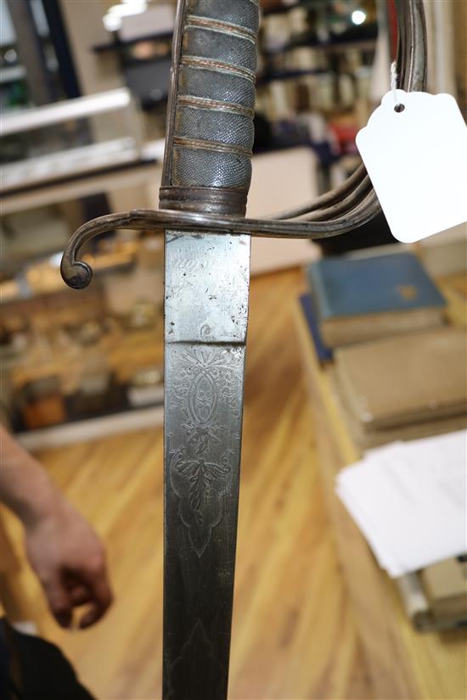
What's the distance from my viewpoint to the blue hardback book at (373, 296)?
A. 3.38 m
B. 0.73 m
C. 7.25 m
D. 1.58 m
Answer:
D
